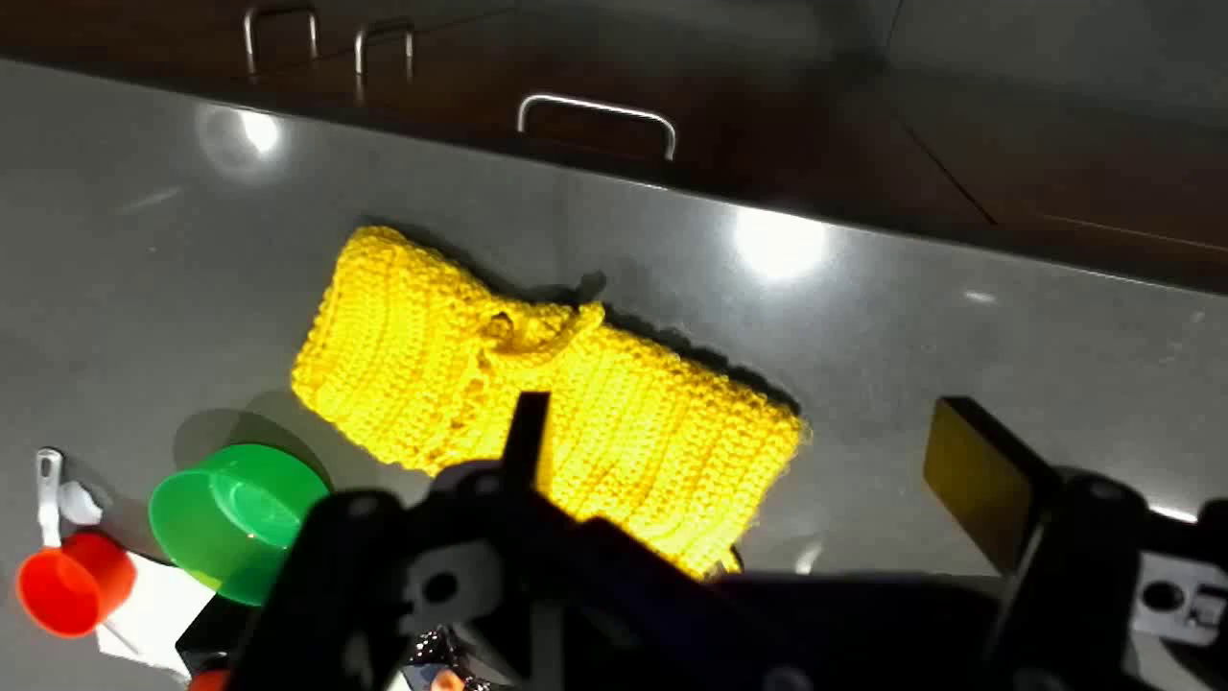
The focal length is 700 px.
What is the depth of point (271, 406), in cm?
46.2
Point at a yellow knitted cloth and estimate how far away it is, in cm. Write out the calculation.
Location: (672, 444)
Edge pixels: (317, 318), (770, 485)
Size in pixels = sqrt((770 - 317)^2 + (485 - 318)^2) = 483 px
Actual size: about 27.3 cm
Distance = focal length * actual size / size in pixels = 700 * 27.3 / 483 = 39.6 cm
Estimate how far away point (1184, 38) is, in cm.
101.4
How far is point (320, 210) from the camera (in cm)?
38.7
